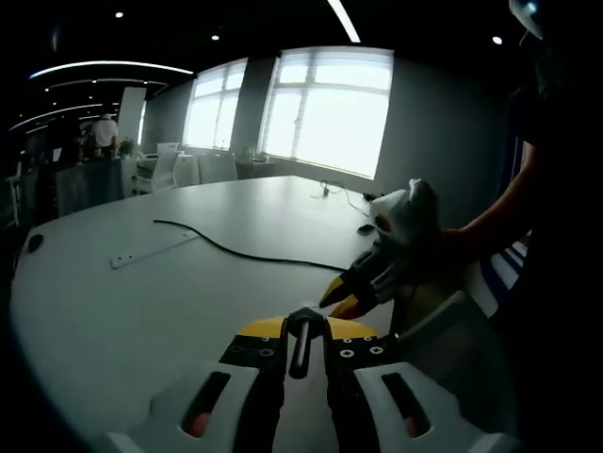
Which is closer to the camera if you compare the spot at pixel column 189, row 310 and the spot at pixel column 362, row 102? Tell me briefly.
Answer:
The spot at pixel column 189, row 310, I think.
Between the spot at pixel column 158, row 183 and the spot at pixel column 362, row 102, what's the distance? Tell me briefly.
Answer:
Close to 2.82 m.
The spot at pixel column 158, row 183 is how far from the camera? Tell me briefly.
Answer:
I'd say 2.04 m.
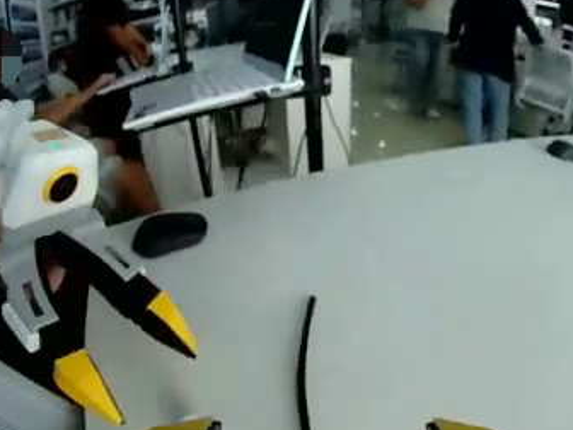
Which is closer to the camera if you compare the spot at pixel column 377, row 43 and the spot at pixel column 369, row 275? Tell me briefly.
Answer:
The spot at pixel column 369, row 275, I think.
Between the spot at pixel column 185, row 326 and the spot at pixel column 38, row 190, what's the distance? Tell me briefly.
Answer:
Close to 0.12 m.
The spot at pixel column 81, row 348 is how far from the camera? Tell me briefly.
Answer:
I'd say 0.17 m.
